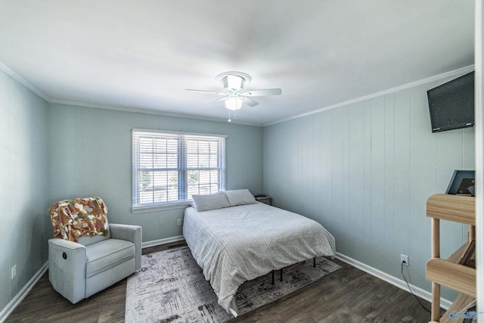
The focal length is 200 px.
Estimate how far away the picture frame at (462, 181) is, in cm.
174.7
